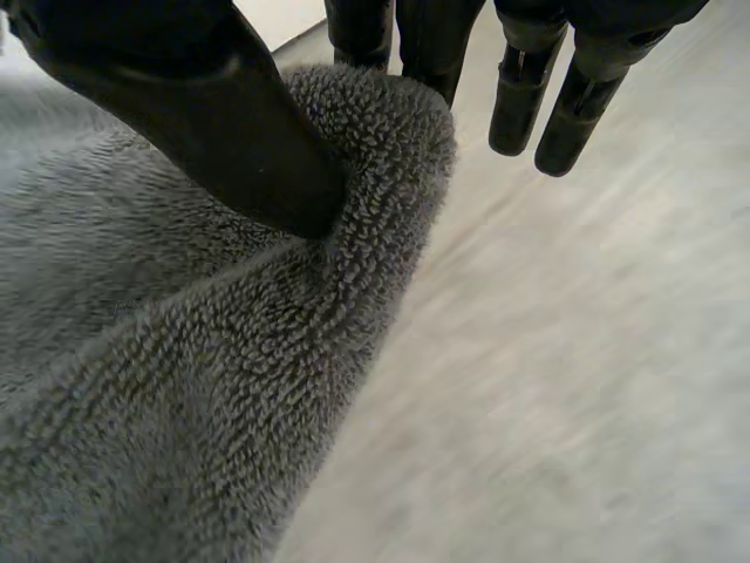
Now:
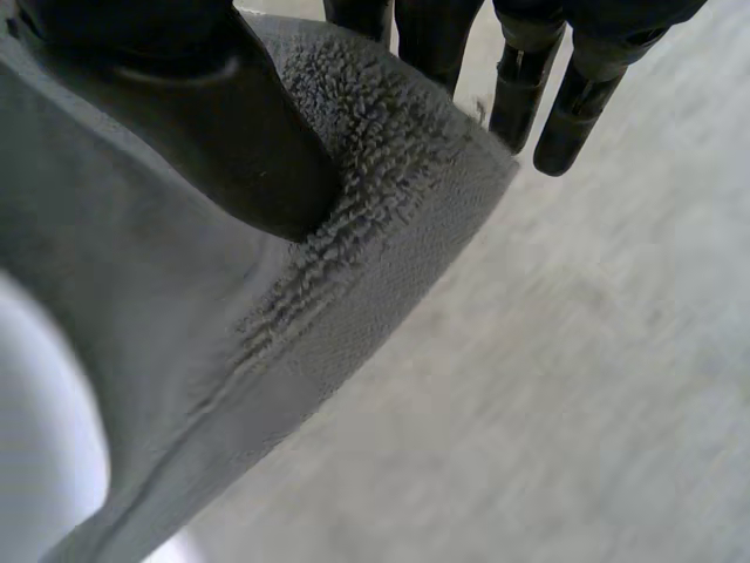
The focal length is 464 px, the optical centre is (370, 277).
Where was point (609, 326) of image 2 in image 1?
[600, 495]
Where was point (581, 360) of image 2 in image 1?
[577, 535]
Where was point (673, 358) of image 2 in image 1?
[667, 529]
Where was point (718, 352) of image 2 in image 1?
[711, 521]
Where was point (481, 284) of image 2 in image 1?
[467, 452]
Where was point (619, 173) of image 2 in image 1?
[591, 327]
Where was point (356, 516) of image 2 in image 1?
out of view
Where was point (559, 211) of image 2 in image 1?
[538, 371]
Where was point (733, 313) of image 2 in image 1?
[718, 477]
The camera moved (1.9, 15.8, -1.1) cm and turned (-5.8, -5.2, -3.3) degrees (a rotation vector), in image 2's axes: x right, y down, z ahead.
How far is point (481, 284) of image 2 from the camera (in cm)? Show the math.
In image 1: (467, 452)
Lens distortion: small
Corrected for the turn = (467, 452) rotated by (5.8, 5.2, 3.3) degrees = (499, 410)
Parallax in y = 410 − 284 = 126 px
Pixels from centre = 410 − 277 = 133 px
Depth = (focal length × move down − pixels from centre × move ahead) / parallax = (464 × 15.8 − 133 × (-1.1)) / 126 = (7331.2 − (-146.3)) / 126 = 7477.5 / 126 = 59.3 cm
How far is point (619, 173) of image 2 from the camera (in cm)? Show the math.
In image 1: (591, 327)
Lens distortion: small
Corrected for the turn = (591, 327) rotated by (5.8, 5.2, 3.3) degrees = (641, 296)
Parallax in y = 296 − 173 = 123 px
Pixels from centre = 296 − 277 = 19 px
Depth = (focal length × move down − pixels from centre × move ahead) / parallax = (464 × 15.8 − 19 × (-1.1)) / 123 = (7331.2 − (-20.9)) / 123 = 7352.1 / 123 = 59.8 cm
